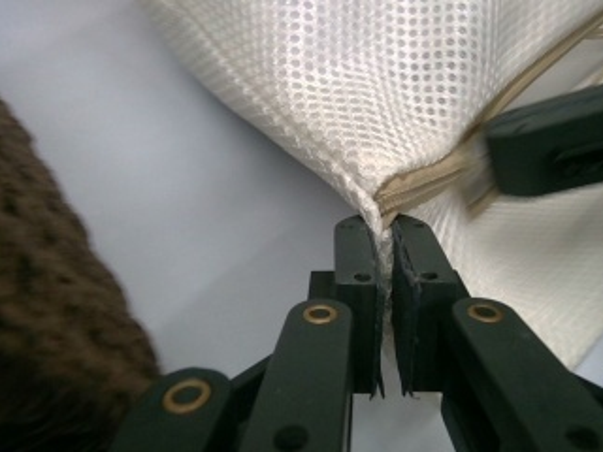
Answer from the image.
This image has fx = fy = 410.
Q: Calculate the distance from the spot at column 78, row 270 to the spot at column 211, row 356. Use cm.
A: ~5.0 cm.
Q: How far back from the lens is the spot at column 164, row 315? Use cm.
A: ~14.3 cm.
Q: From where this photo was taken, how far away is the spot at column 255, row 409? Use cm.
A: ~5.1 cm.
